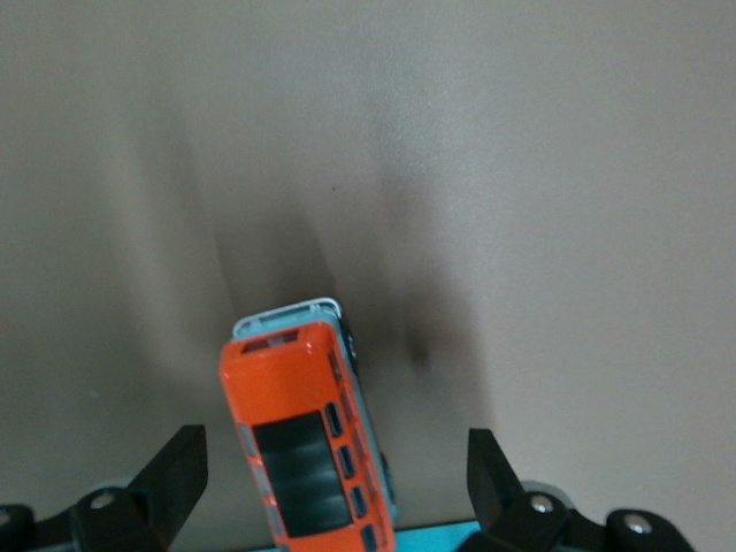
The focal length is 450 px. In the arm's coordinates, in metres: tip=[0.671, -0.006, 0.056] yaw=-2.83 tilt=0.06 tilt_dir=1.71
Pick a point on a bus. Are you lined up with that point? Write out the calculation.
Bus: at (307, 443)
Spot straight below the gripper: (341, 439)
Error right in the picture ≈ -0.012 m
Error up in the picture ≈ 0.003 m
Picture right, in the arm's axes = (cos(yaw), sin(yaw)) = (cos(-2.83), sin(-2.83)) = (-0.952, -0.307)
Picture up, in the arm's axes = (-sin(yaw), cos(yaw)) = (0.307, -0.952)
Move = error right × picture right + error up × picture up = -0.012 × (-0.952, -0.307) + 0.003 × (0.307, -0.952) = (0.012, 0.001) m
Target = tip + move = (0.671, -0.006) + (0.012, 0.001) = (0.683, -0.005) m
Distance to move = √(0.012² + 0.001²) = 0.012 m
Lined up (within 0.02 m)? 0.012 < 0.02, so yes
